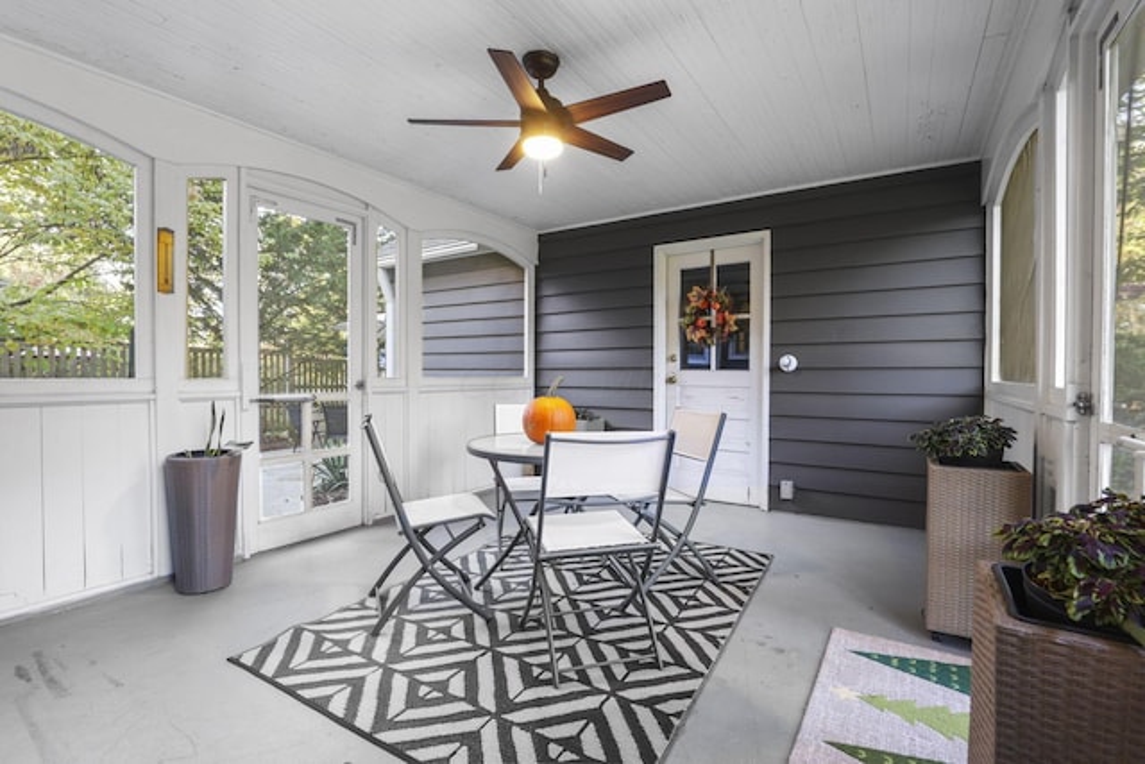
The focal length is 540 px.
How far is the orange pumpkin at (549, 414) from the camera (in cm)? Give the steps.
Endpoints: (522, 428), (572, 405)
Physical size ≈ 28.3 cm
Apparent size = sqrt((572 - 522)^2 + (428 - 405)^2) = 55 px
Distance from the camera = focal length * physical size / apparent size = 540 * 28.3 / 55 = 277.9 cm
